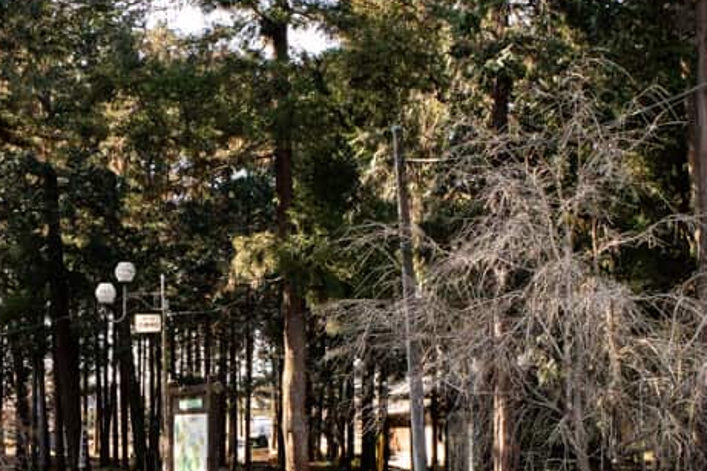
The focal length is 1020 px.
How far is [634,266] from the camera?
77.4ft

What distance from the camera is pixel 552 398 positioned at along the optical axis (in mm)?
14305

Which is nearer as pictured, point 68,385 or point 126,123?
point 126,123

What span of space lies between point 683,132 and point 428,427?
28243 mm

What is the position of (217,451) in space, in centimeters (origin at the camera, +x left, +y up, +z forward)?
(309, -491, 2271)

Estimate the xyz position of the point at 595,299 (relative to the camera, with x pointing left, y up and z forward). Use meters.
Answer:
(-2.88, -0.81, 12.79)

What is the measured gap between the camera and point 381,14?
1871 centimetres

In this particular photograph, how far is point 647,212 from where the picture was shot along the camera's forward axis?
2458 cm

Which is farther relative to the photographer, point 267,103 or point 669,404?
point 267,103

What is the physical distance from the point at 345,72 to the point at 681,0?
579 centimetres

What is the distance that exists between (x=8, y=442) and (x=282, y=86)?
324 inches

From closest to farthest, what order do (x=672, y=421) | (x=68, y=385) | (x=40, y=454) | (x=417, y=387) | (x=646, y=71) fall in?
(x=672, y=421) < (x=417, y=387) < (x=646, y=71) < (x=68, y=385) < (x=40, y=454)

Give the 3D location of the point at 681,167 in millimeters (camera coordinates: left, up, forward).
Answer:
(-7147, 1396, 24049)

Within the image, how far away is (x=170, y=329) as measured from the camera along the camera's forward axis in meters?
38.6

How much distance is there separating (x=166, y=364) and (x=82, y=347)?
12.7 metres

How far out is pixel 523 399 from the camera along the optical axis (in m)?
14.6

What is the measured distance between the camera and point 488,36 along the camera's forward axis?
18.6 meters

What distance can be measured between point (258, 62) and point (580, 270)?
25.6 ft

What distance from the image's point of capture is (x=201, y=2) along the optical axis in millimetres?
18813

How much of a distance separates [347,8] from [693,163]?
21.2ft

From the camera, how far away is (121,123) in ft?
61.0

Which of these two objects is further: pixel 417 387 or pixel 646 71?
pixel 646 71

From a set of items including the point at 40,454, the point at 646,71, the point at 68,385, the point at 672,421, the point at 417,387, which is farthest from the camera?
the point at 40,454
